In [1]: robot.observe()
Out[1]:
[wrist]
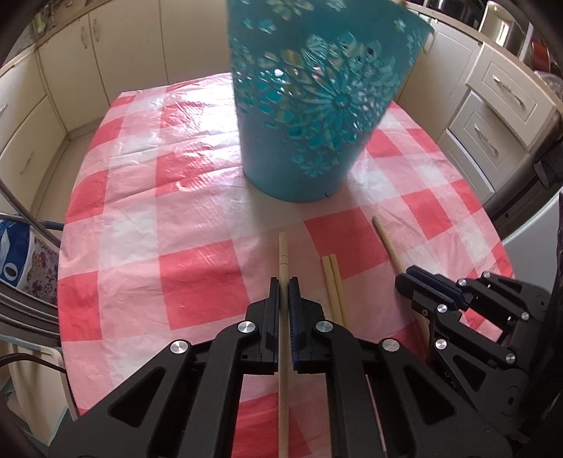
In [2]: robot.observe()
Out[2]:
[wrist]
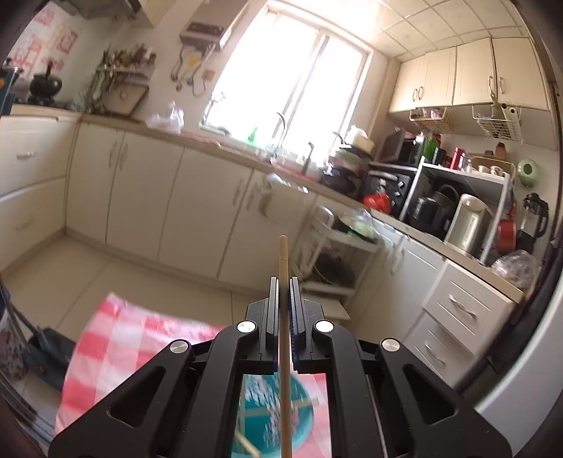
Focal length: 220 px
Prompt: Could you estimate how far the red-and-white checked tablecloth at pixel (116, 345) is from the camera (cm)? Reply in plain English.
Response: About 25.0 cm from the camera.

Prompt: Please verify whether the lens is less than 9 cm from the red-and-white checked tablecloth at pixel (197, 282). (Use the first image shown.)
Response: nope

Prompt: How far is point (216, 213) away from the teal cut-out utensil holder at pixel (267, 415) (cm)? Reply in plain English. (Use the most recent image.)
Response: About 100.3 cm, straight-line.

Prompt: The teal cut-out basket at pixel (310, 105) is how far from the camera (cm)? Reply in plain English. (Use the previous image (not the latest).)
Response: 9.5 cm.

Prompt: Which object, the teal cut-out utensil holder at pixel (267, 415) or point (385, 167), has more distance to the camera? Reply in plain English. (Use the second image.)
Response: Point (385, 167) sits farther back.

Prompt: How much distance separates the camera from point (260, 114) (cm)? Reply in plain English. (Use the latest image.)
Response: Point (260, 114) sits about 150.3 cm away.

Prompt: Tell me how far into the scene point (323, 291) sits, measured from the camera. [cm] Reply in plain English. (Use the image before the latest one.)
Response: I'd say 14.3 cm.

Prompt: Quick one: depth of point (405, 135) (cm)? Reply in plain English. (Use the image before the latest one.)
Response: Close to 26.2 cm.

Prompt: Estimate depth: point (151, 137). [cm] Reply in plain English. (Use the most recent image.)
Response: I'd say 88.4 cm.

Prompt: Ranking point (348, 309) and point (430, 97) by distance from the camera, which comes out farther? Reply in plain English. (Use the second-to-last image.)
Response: Farther: point (430, 97)

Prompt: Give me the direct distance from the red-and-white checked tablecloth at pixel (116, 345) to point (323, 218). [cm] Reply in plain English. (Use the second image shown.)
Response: Estimated: 96.0 cm.

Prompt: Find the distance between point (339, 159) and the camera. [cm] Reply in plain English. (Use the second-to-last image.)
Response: Roughly 13.8 cm.

